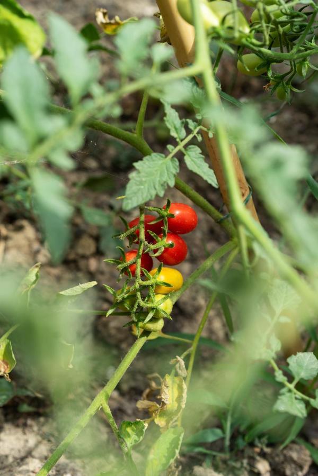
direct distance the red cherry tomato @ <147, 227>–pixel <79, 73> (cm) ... 21.4
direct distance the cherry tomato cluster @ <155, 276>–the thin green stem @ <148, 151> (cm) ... 10.6
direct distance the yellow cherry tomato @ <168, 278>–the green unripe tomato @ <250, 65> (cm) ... 17.2
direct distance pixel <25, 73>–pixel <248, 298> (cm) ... 19.9
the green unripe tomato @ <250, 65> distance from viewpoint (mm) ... 521
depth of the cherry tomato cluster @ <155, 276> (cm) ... 52.2
